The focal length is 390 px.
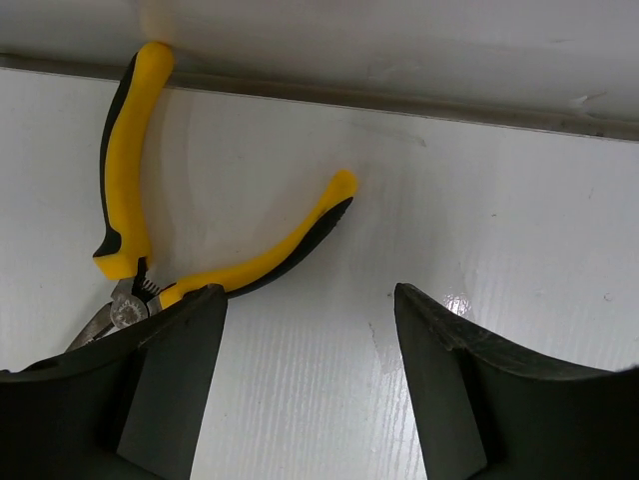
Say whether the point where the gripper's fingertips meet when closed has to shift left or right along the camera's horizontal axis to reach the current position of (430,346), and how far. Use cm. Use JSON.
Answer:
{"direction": "right", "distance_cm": 3.3}

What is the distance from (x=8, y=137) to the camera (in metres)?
0.17

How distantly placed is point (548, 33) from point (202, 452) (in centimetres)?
22.9

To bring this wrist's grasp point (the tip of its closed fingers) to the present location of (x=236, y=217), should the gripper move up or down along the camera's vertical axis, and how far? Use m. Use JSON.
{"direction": "up", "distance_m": 0.028}

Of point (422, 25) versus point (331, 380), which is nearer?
point (422, 25)

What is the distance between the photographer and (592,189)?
160 millimetres

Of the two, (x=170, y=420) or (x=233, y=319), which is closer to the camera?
(x=170, y=420)

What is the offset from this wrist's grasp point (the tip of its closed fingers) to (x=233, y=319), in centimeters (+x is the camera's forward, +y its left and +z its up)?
(2.7, 3.4, -1.7)

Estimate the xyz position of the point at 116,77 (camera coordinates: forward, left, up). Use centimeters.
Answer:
(17.4, 9.3, 7.5)

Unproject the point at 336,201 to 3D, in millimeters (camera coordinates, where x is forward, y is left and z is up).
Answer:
(159, -6, 18)

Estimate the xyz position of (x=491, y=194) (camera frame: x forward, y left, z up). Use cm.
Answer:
(16.2, -7.1, 2.1)

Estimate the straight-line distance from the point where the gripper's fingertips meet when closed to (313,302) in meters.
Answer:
0.03

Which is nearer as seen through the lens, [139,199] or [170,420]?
[170,420]

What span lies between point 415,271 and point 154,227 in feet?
0.38

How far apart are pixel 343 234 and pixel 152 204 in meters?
0.09

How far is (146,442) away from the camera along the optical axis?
82 millimetres

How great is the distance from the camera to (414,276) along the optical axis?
0.17 m

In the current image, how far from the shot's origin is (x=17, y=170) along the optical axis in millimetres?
174

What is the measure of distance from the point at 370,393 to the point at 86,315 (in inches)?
5.39

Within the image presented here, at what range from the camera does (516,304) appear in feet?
0.55

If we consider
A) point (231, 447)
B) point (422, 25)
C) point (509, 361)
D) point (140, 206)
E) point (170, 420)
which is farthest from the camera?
point (231, 447)

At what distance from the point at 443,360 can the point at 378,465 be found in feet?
0.40

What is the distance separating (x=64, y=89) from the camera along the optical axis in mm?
168

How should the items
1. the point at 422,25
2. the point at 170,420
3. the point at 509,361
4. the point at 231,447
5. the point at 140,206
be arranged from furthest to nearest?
the point at 231,447
the point at 140,206
the point at 422,25
the point at 170,420
the point at 509,361

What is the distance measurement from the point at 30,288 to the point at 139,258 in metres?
0.07

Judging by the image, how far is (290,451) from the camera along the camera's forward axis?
18.4 cm

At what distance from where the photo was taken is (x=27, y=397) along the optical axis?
0.05 metres
